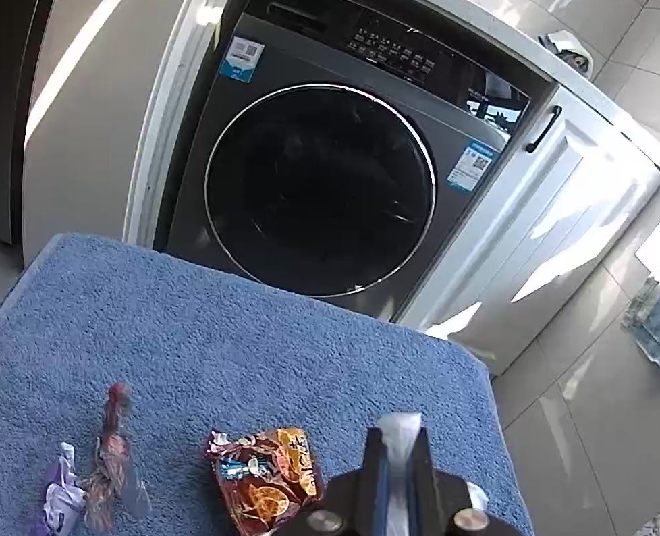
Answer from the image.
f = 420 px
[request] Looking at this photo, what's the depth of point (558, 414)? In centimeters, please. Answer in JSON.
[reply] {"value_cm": 88.6}
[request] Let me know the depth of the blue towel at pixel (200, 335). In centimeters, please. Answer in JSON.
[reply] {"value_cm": 40.5}
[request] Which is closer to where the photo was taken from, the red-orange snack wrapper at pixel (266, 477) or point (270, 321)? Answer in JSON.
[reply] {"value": "red-orange snack wrapper at pixel (266, 477)"}
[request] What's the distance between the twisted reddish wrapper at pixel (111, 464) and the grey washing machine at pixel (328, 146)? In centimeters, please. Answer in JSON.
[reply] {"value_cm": 67.5}
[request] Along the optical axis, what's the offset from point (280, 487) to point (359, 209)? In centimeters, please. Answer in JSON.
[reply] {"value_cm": 58.4}
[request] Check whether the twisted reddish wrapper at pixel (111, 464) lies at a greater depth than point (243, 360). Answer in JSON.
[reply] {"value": false}
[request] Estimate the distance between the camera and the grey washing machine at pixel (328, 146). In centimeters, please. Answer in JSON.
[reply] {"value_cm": 78.9}
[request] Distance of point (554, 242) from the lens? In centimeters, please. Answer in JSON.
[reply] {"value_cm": 91.8}
